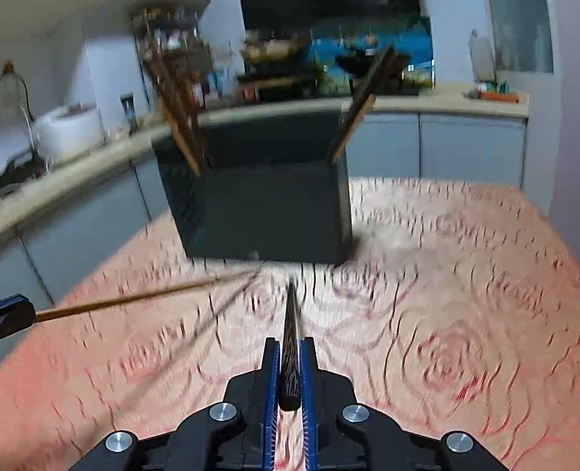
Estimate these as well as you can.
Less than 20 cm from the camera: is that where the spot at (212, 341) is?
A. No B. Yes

A

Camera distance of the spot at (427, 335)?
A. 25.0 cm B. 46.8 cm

A

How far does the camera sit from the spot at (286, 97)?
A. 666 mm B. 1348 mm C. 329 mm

B

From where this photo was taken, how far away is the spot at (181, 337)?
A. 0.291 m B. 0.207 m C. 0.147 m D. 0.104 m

A

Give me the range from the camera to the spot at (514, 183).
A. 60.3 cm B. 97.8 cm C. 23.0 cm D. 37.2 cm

B

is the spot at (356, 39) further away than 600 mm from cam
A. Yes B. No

A

